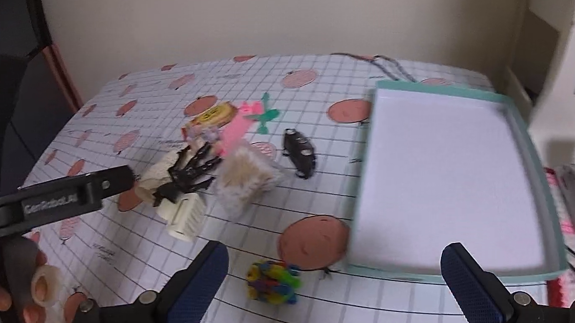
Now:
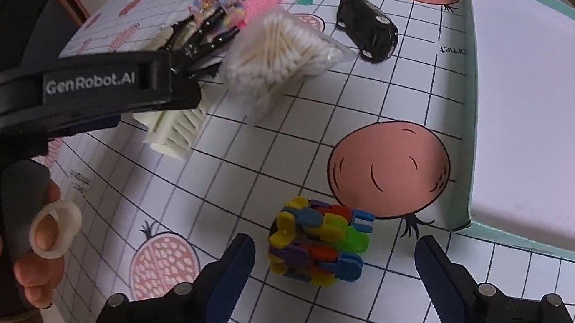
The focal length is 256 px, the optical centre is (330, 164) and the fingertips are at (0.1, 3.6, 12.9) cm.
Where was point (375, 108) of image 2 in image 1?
[305, 209]
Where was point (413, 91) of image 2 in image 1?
[329, 195]
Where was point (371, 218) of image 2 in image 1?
[300, 269]
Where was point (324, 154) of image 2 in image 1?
[276, 238]
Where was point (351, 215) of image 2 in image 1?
[288, 266]
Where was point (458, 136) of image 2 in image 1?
[356, 219]
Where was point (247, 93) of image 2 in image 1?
[229, 204]
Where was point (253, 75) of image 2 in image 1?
[232, 193]
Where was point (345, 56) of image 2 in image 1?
[286, 176]
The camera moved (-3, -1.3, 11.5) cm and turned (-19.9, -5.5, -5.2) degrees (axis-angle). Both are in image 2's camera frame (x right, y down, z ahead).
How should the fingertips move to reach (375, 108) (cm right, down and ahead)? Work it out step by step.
Match in image 1: (305, 209)
Lens distortion: small
Corrected for the turn = (305, 209) rotated by (19.9, 5.5, 5.2) degrees = (330, 118)
Parallax in x = 330 - 375 = -45 px
Pixels from centre = 330 - 330 = 0 px
Depth = (focal length * move right - pixels from centre * move ahead) / parallax = (256 * (-3) - 0 * 11.5) / (-45) = (-768 - 0) / (-45) = -768 / (-45) = 17.1 cm
Right of the camera: about 3.1 cm
Down from the camera: about -3.9 cm
Offset = (right, down, depth) - fingertips = (3.1, -3.9, 17.1) - (0.1, 3.6, 12.9) = (3.0, -7.5, 4.2) cm
Between the fingers? no
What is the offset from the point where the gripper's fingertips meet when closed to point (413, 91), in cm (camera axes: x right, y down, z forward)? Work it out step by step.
Match in image 1: (329, 195)
Lens distortion: too large to triangulate
Depth: about 16.6 cm
Right of the camera: about 5.7 cm
Down from the camera: about -5.1 cm
Offset = (right, down, depth) - fingertips = (5.7, -5.1, 16.6) - (0.1, 3.6, 12.9) = (5.6, -8.7, 3.7) cm
Between the fingers? no
